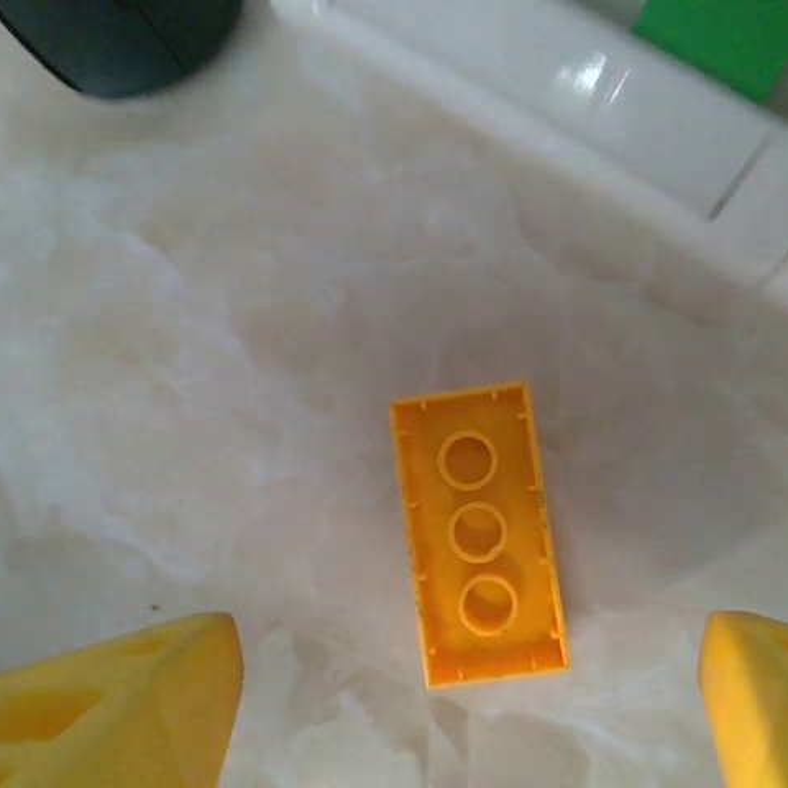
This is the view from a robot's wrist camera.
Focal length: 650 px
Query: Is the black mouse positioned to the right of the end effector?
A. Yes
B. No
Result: B
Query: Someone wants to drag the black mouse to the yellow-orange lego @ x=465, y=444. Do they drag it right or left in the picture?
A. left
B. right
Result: B
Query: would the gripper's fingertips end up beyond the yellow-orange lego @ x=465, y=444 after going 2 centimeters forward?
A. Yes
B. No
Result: B
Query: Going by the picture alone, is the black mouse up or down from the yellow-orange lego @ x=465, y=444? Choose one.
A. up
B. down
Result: A
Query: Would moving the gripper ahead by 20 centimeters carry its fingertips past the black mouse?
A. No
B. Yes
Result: B
